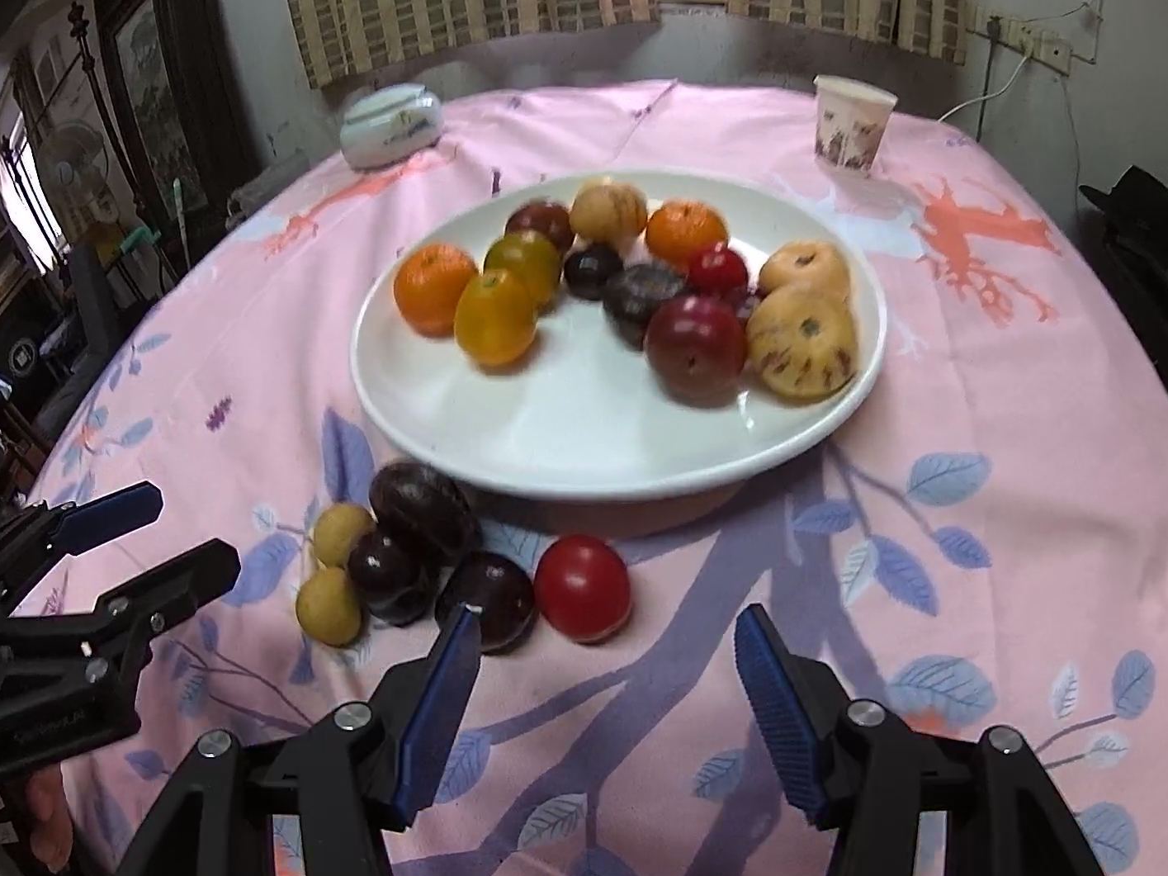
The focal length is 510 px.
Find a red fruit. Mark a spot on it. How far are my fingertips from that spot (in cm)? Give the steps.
Where the fingertips would meet: at (616, 626), depth ≈ 12.9 cm
Red fruit: at (583, 586), depth ≈ 14.6 cm
Ahead = object depth - fingertip depth = 14.6 - 12.9 = 1.7 cm
Right of the fingertips ≈ -0.9 cm
Down from the fingertips ≈ -0.7 cm
Total distance = √(ahead² + right² + down²) = √(1.7² + (-0.9)² + (-0.7)²) = 2.0 cm
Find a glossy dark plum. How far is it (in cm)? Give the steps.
Position in the image: (491, 582)
Edges: (449, 578), (532, 625)
Size in the image = √((532 - 449)² + (625 - 578)²) = 95 px
Actual size ≈ 3.0 cm
Depth = focal length × actual size / size in the image = 510 × 3.0 / 95 = 16.1 cm
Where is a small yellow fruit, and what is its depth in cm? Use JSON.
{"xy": [344, 523], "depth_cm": 17.1}
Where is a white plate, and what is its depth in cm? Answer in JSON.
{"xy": [583, 422], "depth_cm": 20.6}
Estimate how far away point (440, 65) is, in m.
0.882
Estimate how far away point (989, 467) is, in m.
0.174
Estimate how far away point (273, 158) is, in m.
1.123
